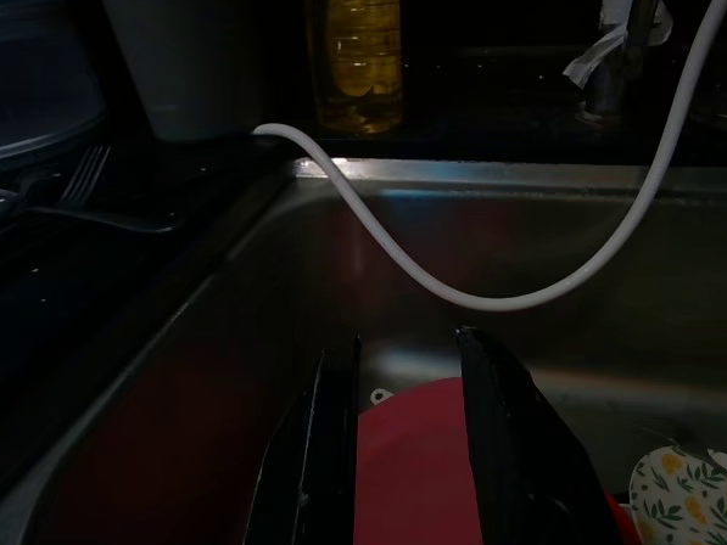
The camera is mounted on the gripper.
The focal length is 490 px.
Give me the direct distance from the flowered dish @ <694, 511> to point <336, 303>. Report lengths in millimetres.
Roughly 298 millimeters.

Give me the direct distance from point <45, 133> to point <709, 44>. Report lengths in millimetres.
Roughly 502 millimeters.

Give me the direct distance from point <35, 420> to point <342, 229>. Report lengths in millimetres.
Roughly 247 millimeters.

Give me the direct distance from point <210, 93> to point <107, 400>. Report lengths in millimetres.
Roughly 268 millimeters.

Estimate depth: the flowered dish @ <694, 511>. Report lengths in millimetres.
Roughly 326 millimeters.

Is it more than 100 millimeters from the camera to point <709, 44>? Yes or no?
Yes.

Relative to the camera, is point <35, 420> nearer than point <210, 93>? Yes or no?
Yes.

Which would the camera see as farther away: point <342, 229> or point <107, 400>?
Point <342, 229>.

